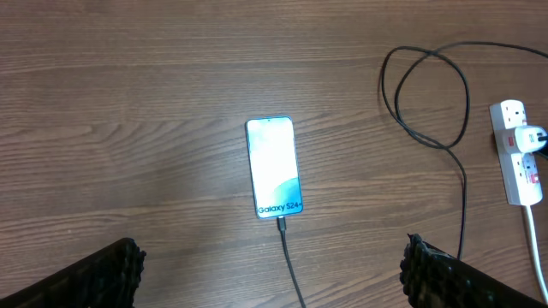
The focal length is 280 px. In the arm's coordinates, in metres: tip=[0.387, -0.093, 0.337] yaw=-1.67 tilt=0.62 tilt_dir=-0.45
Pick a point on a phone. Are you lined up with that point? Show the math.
Phone: at (271, 136)
Spot straight below the gripper: (218, 203)
Gap right in the picture: about 0.077 m
Gap up in the picture: about 0.106 m
Picture right, in the arm's axes = (cos(yaw), sin(yaw)) = (cos(-1.67), sin(-1.67)) = (-0.099, -0.995)
Picture up, in the arm's axes = (-sin(yaw), cos(yaw)) = (0.995, -0.099)
Move = gap right * picture right + gap up * picture up = 0.077 * (-0.099, -0.995) + 0.106 * (0.995, -0.099) = (0.098, -0.087) m
Target = tip + move = (0.387, -0.093) + (0.098, -0.087) = (0.485, -0.180) m
Distance to move = sqrt(0.098^2 + (-0.087)^2) = 0.131 m
Lined up (within 0.02 m)? 0.131 >= 0.02, so no
